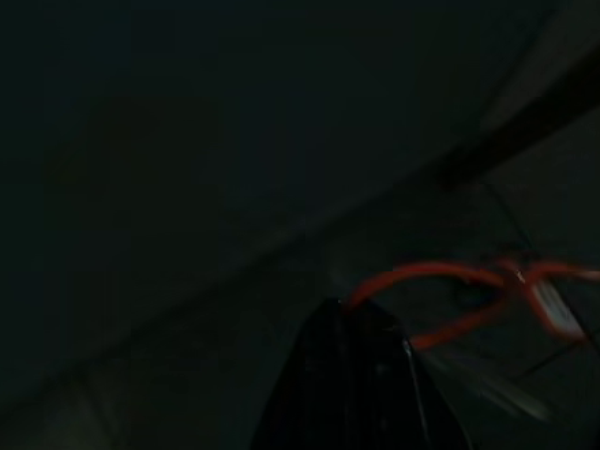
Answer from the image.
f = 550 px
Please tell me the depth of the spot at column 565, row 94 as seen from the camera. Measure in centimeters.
40.7

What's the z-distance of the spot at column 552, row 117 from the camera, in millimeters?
433

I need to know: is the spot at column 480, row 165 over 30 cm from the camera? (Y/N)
Y

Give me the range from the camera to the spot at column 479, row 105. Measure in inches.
19.7

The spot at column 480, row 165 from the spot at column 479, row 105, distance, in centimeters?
8.9

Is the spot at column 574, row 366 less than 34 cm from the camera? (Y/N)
N

